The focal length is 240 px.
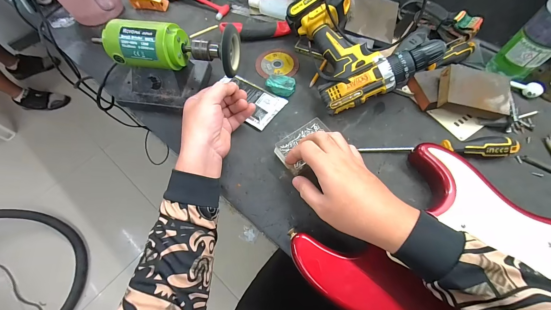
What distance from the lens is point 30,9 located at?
0.601m

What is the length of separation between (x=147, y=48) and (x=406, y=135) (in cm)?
45.0

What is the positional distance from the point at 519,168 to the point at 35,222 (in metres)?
1.630

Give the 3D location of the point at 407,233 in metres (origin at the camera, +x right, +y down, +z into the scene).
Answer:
(0.135, 0.080, 0.243)

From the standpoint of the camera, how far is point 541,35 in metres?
0.374

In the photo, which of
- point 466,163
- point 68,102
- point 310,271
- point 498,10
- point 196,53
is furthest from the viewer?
point 68,102

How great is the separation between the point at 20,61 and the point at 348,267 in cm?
214.7

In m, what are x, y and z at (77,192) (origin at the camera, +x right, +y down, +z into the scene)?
(-0.967, 0.184, 1.162)

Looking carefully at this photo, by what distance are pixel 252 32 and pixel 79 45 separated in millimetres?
400

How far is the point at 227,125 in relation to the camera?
407 millimetres

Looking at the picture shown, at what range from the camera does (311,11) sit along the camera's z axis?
405 millimetres

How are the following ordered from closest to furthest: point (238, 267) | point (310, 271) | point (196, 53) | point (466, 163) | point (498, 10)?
point (310, 271), point (466, 163), point (196, 53), point (498, 10), point (238, 267)

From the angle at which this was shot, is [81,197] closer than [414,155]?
No

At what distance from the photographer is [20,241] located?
3.418ft

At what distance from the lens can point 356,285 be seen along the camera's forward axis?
0.283 meters

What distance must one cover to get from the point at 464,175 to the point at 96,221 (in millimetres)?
1386

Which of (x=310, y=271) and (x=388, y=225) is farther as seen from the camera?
(x=310, y=271)

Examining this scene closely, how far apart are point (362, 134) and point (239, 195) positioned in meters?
0.237

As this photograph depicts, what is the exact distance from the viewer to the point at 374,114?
439 mm

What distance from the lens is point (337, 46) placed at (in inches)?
15.93

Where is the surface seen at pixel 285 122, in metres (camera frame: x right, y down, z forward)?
(0.018, -0.060, 0.435)

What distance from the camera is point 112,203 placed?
3.833 ft

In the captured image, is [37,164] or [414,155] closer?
[414,155]
